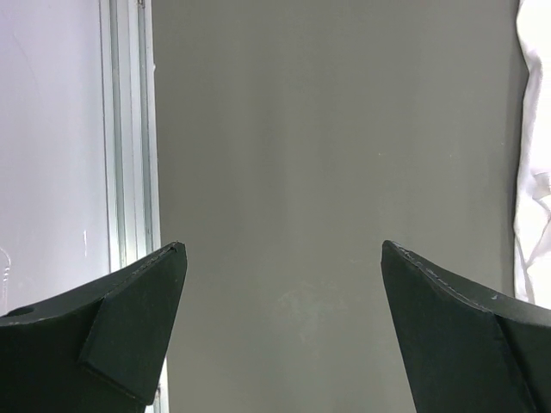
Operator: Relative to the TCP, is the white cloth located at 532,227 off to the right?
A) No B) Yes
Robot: B)
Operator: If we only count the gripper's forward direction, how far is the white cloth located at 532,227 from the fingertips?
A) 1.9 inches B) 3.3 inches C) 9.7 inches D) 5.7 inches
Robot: D)
